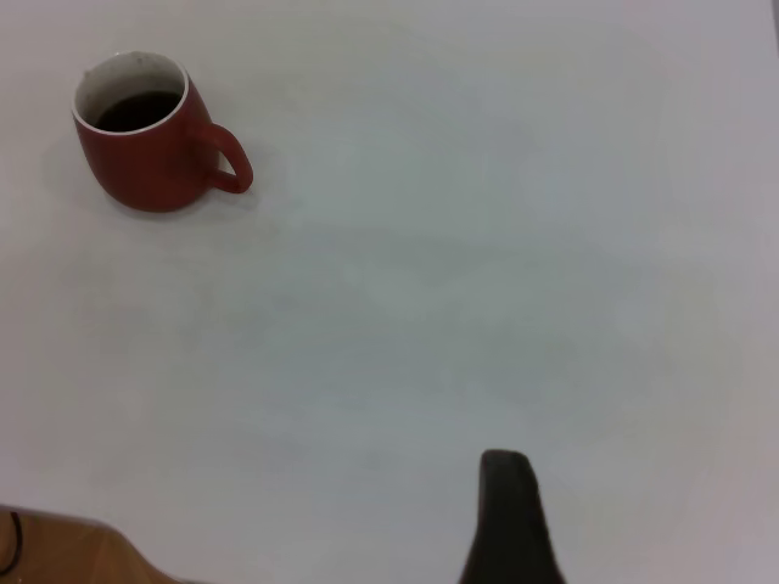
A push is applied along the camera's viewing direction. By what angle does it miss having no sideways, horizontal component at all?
Approximately 30 degrees.
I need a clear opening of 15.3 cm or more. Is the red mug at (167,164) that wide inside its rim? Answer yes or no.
No.
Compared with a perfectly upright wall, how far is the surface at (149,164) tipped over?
Approximately 1 degree.
